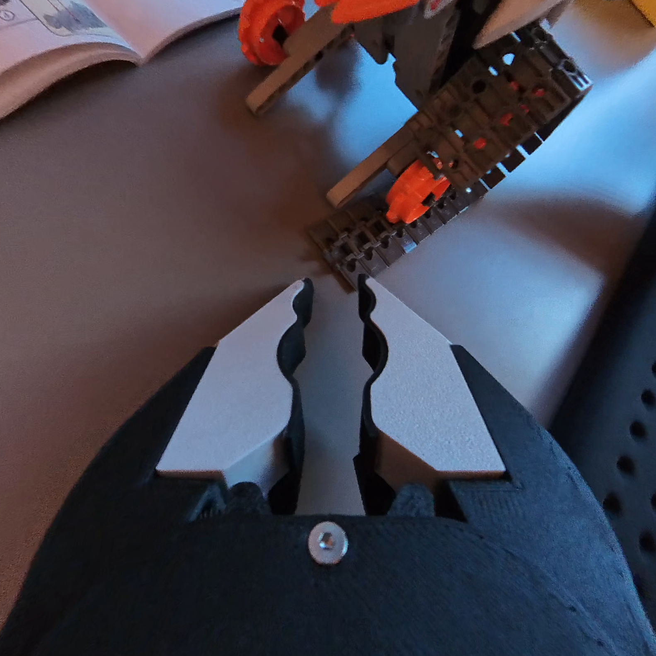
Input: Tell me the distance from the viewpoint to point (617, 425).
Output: approx. 0.164 metres
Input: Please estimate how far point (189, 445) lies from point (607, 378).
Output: approx. 0.209 metres
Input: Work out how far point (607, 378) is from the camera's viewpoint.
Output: approx. 0.177 metres
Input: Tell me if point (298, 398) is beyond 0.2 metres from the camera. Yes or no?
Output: no
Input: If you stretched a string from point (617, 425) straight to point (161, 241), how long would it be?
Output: approx. 0.233 metres
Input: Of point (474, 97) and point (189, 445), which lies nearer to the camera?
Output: point (189, 445)
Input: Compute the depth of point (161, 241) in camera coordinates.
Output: approx. 0.143 metres
